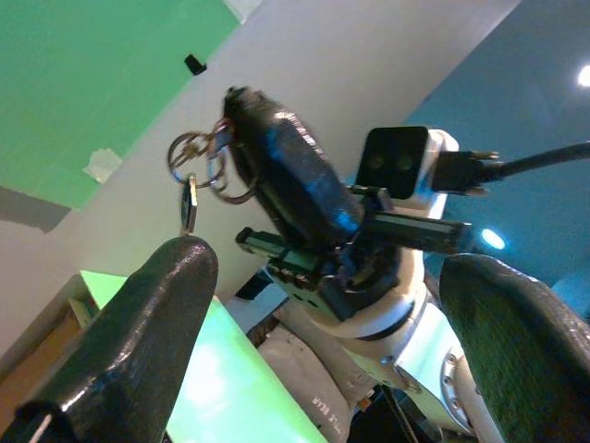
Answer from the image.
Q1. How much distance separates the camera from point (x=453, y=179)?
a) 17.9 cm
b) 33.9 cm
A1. a

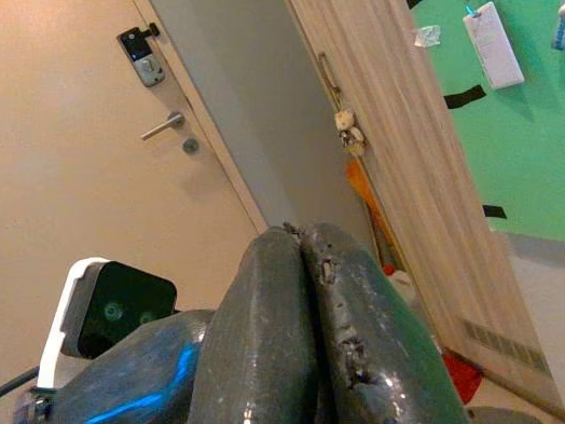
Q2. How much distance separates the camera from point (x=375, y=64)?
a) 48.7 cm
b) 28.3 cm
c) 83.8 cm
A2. c

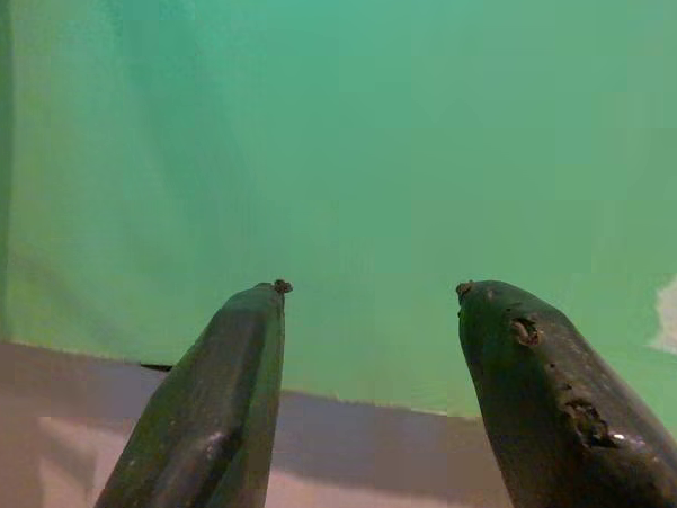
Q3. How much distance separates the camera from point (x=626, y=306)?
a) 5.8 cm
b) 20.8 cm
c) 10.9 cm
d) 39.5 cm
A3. b

